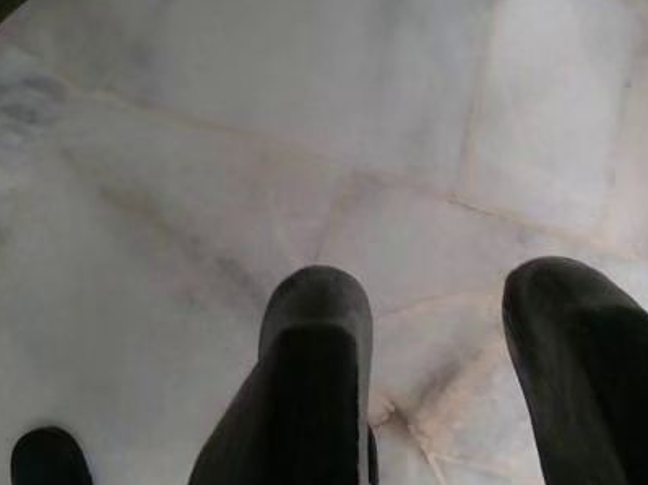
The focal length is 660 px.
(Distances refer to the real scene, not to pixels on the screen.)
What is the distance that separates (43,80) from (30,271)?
199 mm

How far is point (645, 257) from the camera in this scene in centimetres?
62.5

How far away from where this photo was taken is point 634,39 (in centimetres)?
65.9

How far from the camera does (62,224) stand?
2.190 feet

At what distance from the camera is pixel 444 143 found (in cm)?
65.3

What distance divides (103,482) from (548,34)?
622mm

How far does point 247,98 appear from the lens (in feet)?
2.214

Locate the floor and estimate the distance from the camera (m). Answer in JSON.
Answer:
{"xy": [647, 90], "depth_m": 0.650}

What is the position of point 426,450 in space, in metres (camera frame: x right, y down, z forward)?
(0.096, 0.196, 0.607)

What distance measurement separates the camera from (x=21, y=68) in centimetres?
69.8

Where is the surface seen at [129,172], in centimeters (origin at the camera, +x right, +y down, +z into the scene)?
(-19.5, -6.9, 67.1)

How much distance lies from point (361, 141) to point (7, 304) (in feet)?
1.261

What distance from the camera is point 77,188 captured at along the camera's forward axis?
26.47 inches

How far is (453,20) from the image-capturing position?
673 mm

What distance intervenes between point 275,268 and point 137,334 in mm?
148
